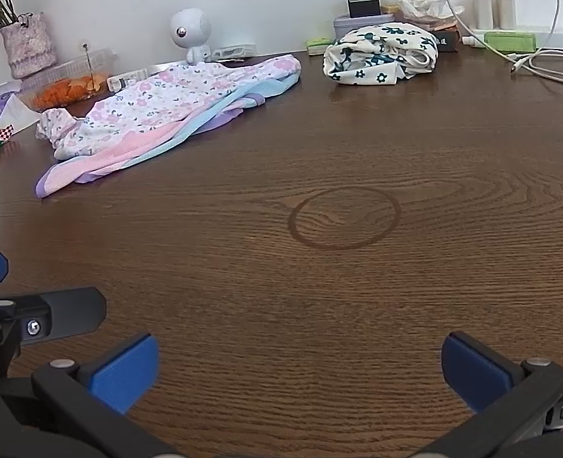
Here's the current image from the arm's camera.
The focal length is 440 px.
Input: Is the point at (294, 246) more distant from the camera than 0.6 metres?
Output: no
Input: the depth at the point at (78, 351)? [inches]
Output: Roughly 9.3 inches.
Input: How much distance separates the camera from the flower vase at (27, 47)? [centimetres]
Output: 91.8 centimetres or so.
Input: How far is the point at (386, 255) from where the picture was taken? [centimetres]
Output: Close to 26.2 centimetres.
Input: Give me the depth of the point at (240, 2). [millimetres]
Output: Estimated at 814 millimetres.
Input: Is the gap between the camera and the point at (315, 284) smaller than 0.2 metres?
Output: no
